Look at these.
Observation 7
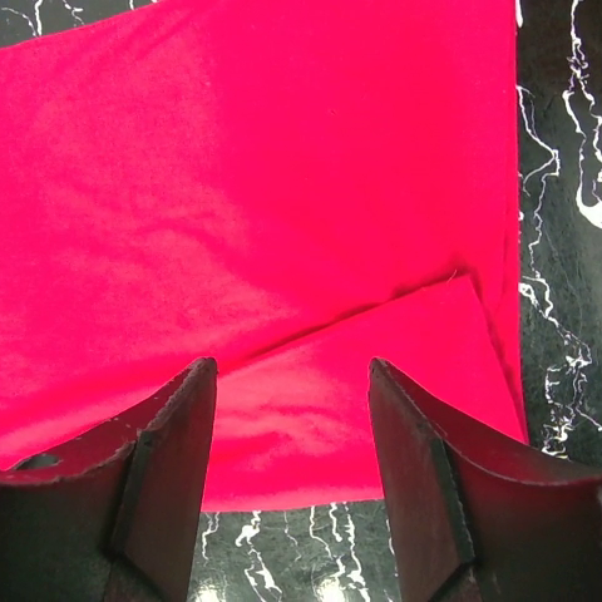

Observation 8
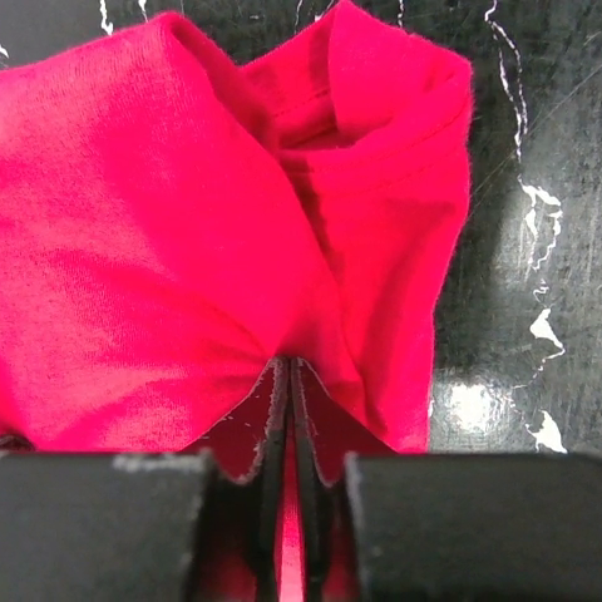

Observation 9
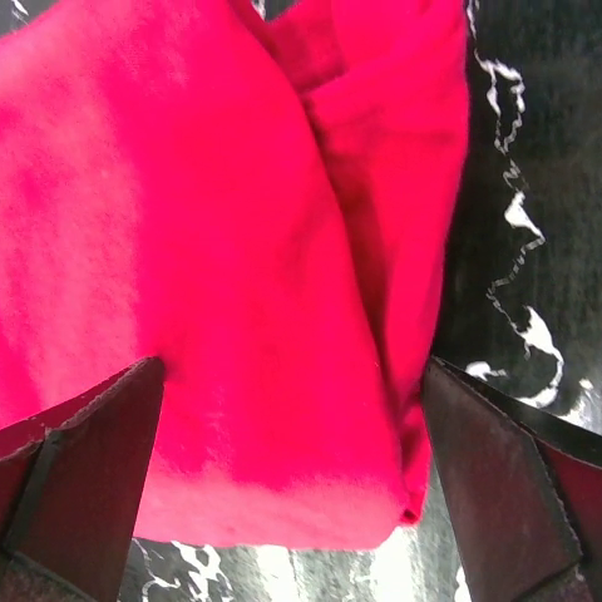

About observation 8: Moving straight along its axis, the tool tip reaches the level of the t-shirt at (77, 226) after 18 millimetres.
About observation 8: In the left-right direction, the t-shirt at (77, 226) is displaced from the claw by 56 millimetres left.
